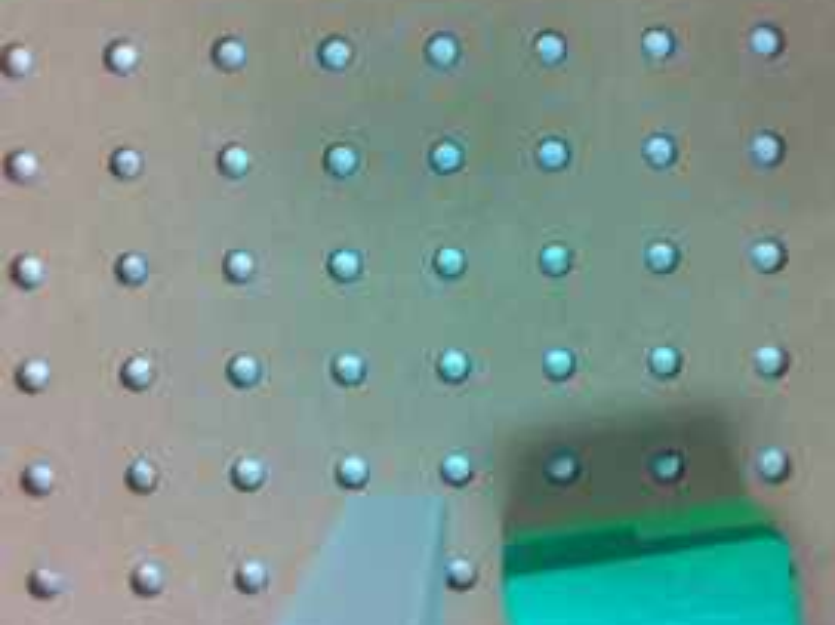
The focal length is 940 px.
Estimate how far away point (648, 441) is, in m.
0.218
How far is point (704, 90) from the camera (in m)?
0.214
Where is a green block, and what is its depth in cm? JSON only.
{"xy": [697, 574], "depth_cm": 18.9}
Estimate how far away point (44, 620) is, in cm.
22.2
